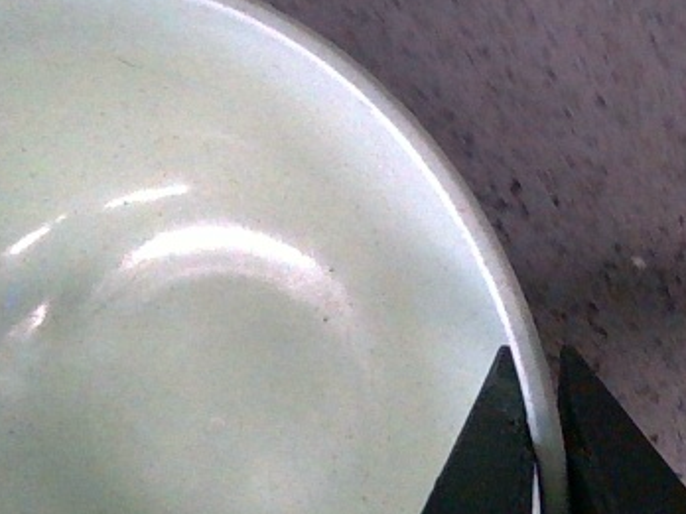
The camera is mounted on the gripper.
Operator: Tell me how far into the scene the point at (x=643, y=54) sits, measured from the camera.
A) 0.338 m
B) 0.231 m
C) 0.158 m
Robot: C
Operator: Give me the range from the camera to the point at (x=148, y=371).
A) 0.079 m
B) 0.156 m
Robot: B
Operator: Identify whichever of the point at (x=251, y=264) and the point at (x=426, y=331) lies farther from the camera.
A) the point at (x=426, y=331)
B) the point at (x=251, y=264)
Robot: B
Operator: Report the depth value at the green bowl at (x=117, y=341).
A) 0.065 m
B) 0.157 m
C) 0.245 m
D) 0.101 m
Robot: B
Operator: distance camera the point at (x=641, y=60)
A) 0.075 m
B) 0.158 m
Robot: B
Operator: Could you estimate how far the point at (x=91, y=117) is from the camera?
A) 0.137 m
B) 0.068 m
Robot: A
Operator: How far back from the lens is the point at (x=608, y=193)?
A) 0.086 m
B) 0.046 m
C) 0.294 m
D) 0.159 m
Robot: D
Operator: Distance between the green bowl at (x=117, y=341) and the point at (x=91, y=117) please
A) 0.044 m
B) 0.028 m
C) 0.069 m
Robot: A
